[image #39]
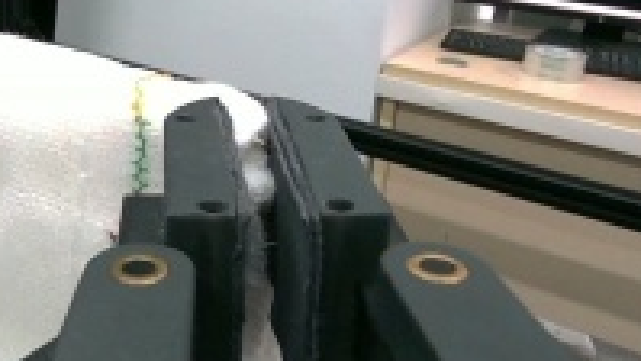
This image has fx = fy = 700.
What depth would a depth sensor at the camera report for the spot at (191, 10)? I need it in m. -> approx. 1.46 metres
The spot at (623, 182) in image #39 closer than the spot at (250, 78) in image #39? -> yes
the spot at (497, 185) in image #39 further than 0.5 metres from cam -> yes
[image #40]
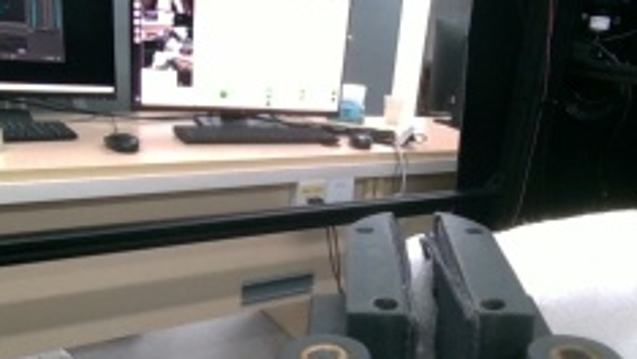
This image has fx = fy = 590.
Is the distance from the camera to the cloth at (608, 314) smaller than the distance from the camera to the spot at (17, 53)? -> yes
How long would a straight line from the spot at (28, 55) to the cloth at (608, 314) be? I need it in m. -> approx. 1.57 metres
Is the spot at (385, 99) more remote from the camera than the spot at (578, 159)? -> yes
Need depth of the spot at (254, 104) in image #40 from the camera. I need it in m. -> approx. 1.74 metres
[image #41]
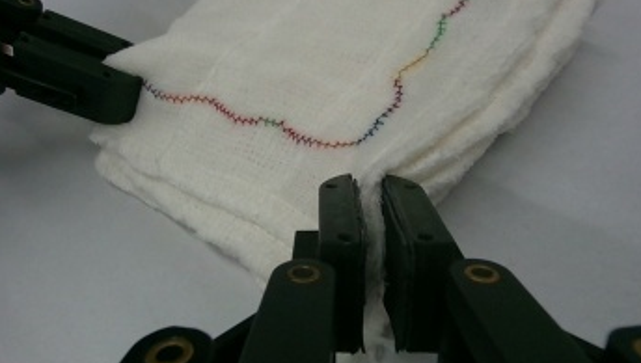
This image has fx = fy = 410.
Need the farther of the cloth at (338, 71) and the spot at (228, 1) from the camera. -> the spot at (228, 1)
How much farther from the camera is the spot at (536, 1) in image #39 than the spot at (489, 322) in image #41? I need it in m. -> 1.54 metres
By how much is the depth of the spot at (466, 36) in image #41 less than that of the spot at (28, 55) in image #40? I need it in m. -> 1.38 metres
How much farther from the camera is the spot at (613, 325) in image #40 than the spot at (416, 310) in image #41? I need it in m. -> 0.08 metres
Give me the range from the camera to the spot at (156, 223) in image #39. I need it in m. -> approx. 0.09 metres
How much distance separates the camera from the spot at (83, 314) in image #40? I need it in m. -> approx. 1.32 metres
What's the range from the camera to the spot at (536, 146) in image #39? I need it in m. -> approx. 1.27 metres
